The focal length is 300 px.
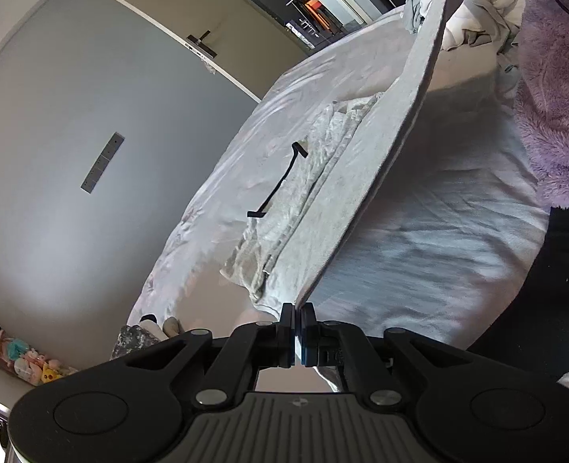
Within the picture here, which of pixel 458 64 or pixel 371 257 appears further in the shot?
pixel 458 64

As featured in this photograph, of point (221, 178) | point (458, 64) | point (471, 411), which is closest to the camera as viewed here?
point (471, 411)

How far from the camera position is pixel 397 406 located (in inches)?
2.13

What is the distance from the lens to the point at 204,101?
6.301 feet

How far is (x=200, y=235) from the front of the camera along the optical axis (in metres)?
0.912

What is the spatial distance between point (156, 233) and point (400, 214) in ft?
6.029

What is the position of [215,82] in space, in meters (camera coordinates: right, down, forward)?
(-0.510, -1.080, 1.927)

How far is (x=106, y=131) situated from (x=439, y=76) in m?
1.962

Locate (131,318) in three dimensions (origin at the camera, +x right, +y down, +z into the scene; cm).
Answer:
(-67.1, 37.3, 113.3)

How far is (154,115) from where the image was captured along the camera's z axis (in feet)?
5.896

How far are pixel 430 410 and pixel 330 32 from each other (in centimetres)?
413.8

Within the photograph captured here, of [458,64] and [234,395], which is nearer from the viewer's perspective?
[234,395]

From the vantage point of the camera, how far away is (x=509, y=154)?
265mm

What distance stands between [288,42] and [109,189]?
182.5cm

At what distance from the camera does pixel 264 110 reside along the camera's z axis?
118.3 cm

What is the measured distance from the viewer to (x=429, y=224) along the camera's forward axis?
315 mm

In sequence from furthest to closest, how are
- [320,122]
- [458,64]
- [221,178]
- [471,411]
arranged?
[221,178] > [320,122] > [458,64] > [471,411]

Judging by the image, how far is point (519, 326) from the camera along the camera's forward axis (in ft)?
0.590

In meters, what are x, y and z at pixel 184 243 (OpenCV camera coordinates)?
(-0.355, 0.041, 1.013)

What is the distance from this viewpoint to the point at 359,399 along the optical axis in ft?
0.192

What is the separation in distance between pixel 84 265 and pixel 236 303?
1686mm

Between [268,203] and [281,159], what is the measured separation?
14.3 centimetres

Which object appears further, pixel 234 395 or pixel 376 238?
pixel 376 238
